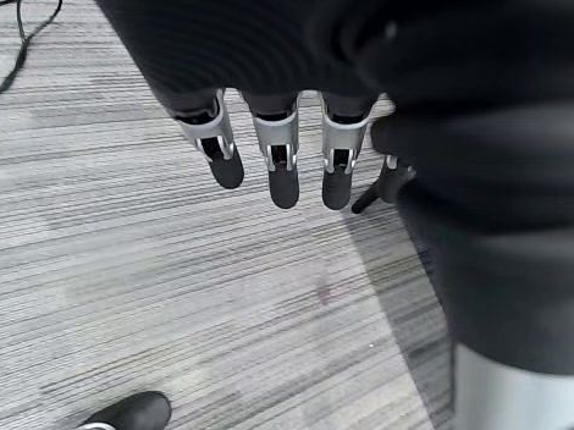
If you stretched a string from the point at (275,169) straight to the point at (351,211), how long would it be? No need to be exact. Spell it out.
Five hundred eighty-seven millimetres

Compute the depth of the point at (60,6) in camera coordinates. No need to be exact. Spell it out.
Six hundred ninety-six millimetres

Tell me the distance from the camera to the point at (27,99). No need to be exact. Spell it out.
Six hundred twenty-six millimetres

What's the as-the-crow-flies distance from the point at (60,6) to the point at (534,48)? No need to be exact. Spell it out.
Eight hundred twenty-six millimetres

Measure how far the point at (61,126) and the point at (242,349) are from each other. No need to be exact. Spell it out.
Four hundred thirty-seven millimetres

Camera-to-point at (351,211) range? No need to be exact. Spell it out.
Seven hundred forty-six millimetres

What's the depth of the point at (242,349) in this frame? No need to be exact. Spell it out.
Five hundred seventy-eight millimetres

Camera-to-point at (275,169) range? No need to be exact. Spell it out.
One hundred seventy-three millimetres

